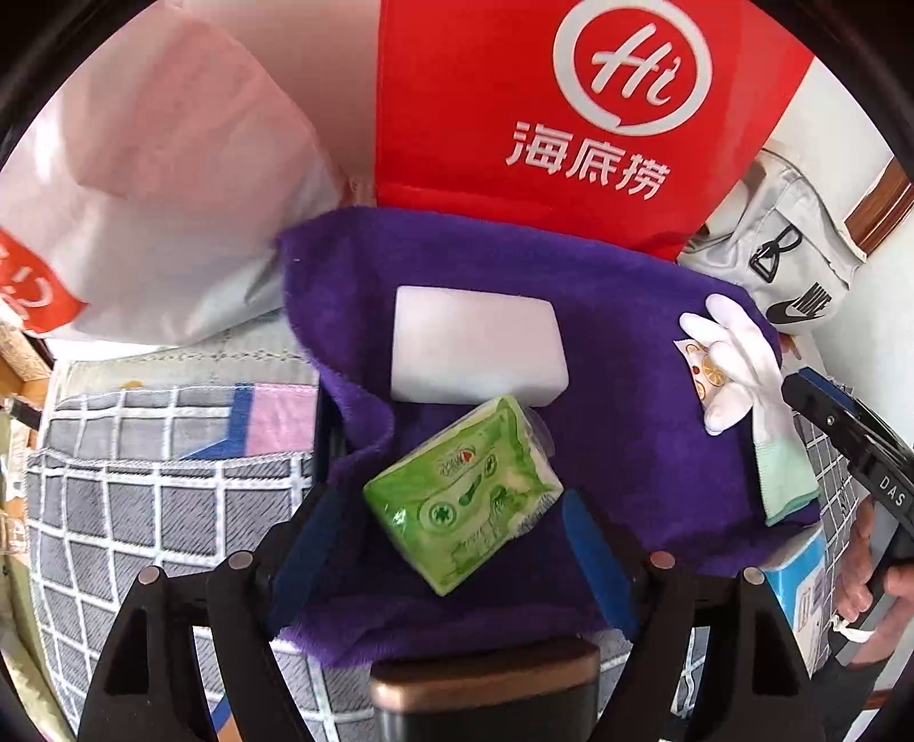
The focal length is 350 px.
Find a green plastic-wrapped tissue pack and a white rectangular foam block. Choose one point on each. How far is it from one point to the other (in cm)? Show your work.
Green plastic-wrapped tissue pack: pixel (462, 496), depth: about 12.6 cm
White rectangular foam block: pixel (477, 345), depth: about 15.4 cm
Difference in the image plane: about 6.0 cm
Depth difference = 15.4 - 12.6 = 2.8 cm
Total distance = sqrt(difference in the image plane^2 + depth difference^2) = sqrt(6.0^2 + 2.8^2) = 6.6 cm
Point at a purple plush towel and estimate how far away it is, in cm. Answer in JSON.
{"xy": [628, 399], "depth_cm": 19.3}
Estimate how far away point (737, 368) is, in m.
0.177
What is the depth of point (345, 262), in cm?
15.5
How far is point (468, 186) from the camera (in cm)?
16.7
